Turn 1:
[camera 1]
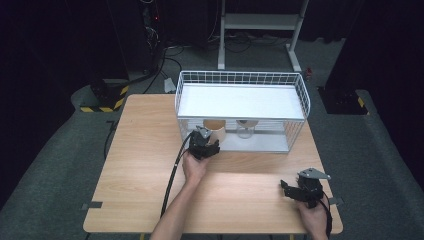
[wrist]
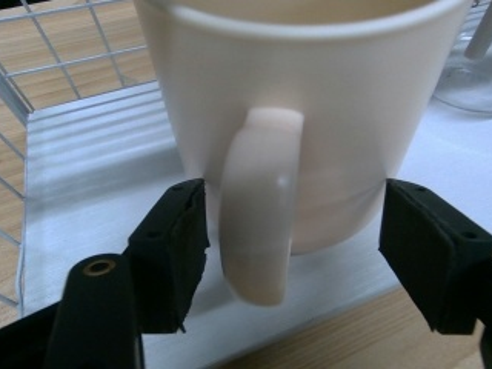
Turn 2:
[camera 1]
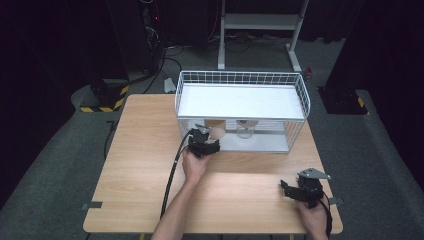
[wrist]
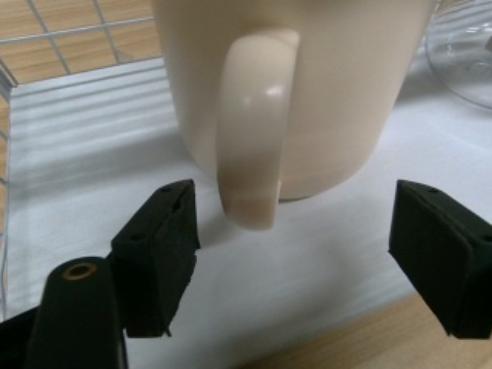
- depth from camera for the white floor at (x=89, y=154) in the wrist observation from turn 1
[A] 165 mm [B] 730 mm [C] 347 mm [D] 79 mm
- A
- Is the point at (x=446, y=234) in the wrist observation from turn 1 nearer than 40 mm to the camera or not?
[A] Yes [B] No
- B
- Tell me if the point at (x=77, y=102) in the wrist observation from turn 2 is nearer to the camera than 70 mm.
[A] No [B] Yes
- A
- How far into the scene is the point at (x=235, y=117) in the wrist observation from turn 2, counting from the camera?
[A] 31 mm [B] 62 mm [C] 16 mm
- B
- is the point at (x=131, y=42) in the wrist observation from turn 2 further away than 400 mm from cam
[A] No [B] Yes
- A
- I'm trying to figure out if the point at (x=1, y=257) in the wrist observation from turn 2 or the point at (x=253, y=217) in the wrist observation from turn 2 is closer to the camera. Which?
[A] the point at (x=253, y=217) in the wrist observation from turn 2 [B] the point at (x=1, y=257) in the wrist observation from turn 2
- A
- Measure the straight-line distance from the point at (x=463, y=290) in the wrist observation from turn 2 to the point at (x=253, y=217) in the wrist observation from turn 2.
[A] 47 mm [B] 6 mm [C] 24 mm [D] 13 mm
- A
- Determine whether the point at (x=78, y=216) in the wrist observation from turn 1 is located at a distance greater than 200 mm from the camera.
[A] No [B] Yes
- A
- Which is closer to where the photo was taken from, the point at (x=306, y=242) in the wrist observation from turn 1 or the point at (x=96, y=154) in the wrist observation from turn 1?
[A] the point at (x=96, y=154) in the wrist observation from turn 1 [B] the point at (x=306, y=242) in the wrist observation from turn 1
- B
